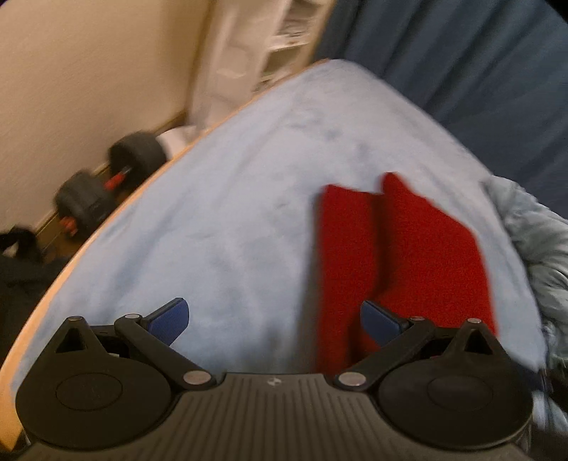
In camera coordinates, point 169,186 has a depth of 27.9 centimeters.
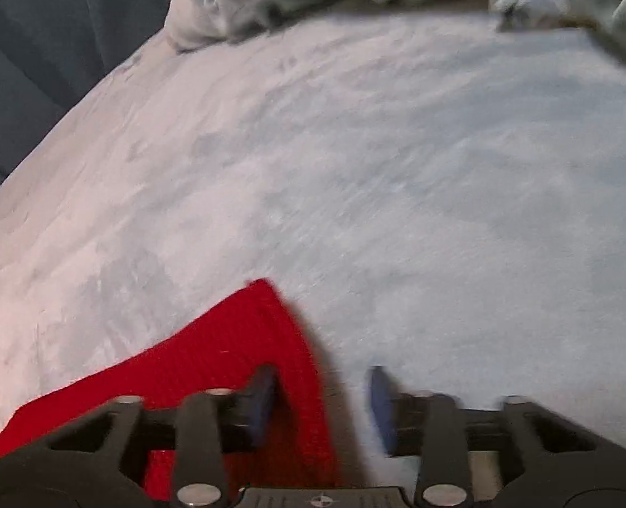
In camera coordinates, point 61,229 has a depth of 47.0 centimeters.
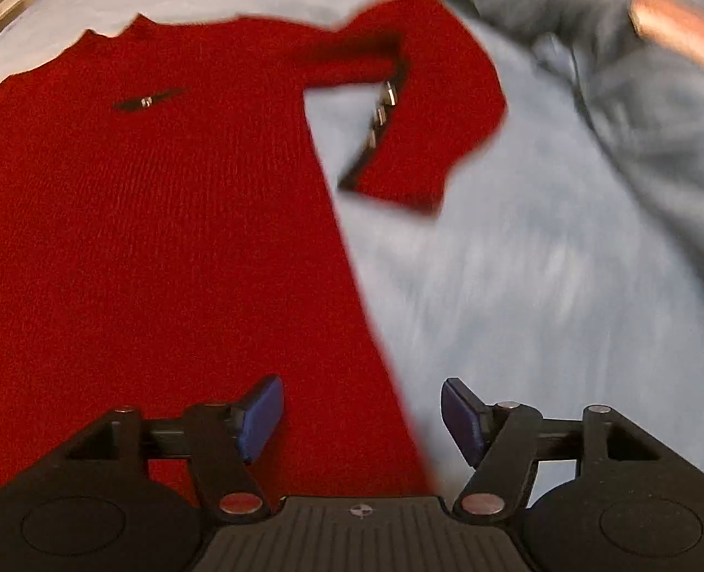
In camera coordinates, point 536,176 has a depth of 33.2 centimeters.
